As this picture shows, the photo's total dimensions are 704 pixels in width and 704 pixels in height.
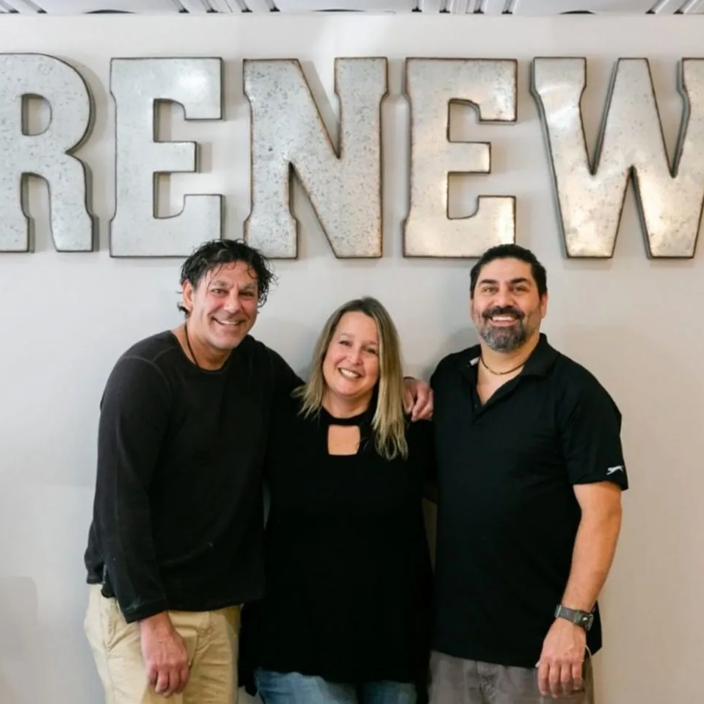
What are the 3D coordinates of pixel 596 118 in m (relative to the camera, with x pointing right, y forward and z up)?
(0.71, 2.09, 0.68)

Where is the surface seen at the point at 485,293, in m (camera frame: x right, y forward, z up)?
(0.34, 1.81, 0.15)

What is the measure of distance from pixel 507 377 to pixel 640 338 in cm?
56

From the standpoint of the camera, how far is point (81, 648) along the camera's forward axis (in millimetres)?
2143

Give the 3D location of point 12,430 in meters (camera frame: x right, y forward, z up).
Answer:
(-1.00, 2.13, -0.23)

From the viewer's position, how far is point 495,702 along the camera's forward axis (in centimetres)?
172

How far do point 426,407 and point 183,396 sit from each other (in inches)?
24.6

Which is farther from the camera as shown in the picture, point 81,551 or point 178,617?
point 81,551

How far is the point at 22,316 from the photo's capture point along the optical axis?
6.95 ft

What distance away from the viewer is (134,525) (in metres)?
1.59

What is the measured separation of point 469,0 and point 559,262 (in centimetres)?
78

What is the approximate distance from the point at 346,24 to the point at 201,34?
0.42m

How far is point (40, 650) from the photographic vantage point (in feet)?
7.03

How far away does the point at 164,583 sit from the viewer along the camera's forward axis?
5.52 feet

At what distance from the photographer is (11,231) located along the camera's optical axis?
2.08 metres

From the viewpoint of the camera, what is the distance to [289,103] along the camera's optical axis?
6.73 ft

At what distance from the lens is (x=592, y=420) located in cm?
166

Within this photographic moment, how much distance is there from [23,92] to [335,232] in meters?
0.98

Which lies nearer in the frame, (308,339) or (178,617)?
(178,617)

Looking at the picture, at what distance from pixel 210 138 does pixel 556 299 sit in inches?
43.9
